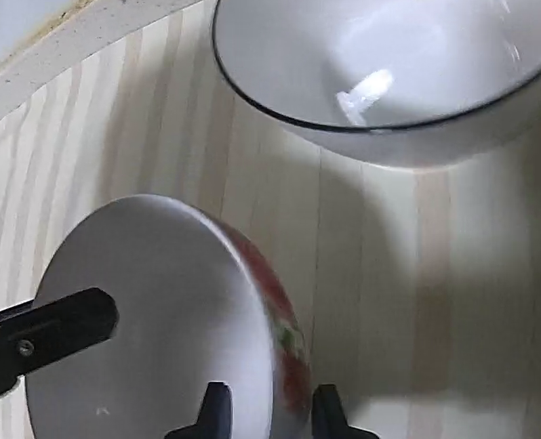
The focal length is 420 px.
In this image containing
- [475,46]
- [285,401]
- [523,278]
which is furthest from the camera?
[475,46]

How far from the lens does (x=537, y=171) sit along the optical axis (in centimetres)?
12.2

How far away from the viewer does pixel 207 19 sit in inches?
8.77

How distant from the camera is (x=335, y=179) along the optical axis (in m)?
0.158

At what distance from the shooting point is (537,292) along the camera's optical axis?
4.42 inches

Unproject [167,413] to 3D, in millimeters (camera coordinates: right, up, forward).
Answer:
(-41, -75, 148)

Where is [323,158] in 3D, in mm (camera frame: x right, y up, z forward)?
(20, 24, 163)

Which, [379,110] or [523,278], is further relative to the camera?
[379,110]

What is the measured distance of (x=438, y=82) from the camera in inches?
5.79

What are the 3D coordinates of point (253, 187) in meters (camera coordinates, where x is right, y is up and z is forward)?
(-0.007, 0.013, 0.175)

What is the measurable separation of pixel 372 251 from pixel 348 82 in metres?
0.070

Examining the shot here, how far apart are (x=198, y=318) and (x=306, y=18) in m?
0.120

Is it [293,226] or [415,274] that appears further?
[293,226]

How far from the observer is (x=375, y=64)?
0.519ft

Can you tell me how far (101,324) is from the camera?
0.413ft

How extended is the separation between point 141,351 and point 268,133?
105 mm

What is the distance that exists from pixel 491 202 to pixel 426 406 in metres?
0.072

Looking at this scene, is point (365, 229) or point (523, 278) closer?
point (523, 278)

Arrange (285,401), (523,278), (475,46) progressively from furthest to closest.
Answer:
(475,46) > (523,278) > (285,401)

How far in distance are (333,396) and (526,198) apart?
91 mm

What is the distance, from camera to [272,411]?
8.9 centimetres

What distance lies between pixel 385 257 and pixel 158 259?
8.0 cm

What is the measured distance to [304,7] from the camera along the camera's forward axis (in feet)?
0.469
